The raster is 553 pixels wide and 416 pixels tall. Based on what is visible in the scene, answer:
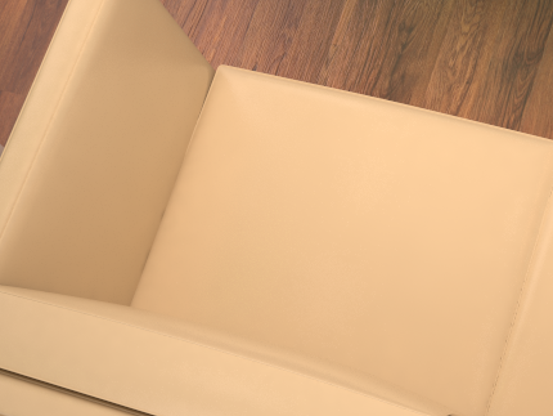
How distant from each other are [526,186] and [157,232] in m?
0.76

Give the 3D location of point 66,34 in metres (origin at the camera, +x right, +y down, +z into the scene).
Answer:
(-0.37, -0.31, 2.11)

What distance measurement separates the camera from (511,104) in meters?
2.71

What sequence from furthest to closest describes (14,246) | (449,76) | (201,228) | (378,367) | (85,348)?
(449,76) → (201,228) → (378,367) → (14,246) → (85,348)

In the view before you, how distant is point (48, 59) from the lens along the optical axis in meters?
2.10

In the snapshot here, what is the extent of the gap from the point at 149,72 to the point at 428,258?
0.65m

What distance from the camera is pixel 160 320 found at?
1.86m

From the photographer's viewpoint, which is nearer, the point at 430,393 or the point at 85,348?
the point at 85,348

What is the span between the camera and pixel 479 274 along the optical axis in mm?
2151

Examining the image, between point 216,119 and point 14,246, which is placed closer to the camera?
point 14,246

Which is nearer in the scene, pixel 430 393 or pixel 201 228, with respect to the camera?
pixel 430 393

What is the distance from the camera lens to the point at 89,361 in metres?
1.83

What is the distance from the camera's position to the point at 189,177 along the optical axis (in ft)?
7.84

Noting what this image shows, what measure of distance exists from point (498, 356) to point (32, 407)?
0.84 metres

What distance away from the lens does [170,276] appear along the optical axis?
7.63ft

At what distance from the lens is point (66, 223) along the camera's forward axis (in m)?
2.12

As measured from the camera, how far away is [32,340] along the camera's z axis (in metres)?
1.87

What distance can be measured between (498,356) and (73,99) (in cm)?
90

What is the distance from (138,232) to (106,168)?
0.61ft

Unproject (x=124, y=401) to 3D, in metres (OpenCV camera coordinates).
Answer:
(-0.24, 0.30, 1.80)

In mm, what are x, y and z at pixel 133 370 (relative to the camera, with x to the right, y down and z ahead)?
(-222, 255, 1805)

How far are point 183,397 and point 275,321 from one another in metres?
0.48

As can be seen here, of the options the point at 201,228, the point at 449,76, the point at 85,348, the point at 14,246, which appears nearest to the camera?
the point at 85,348
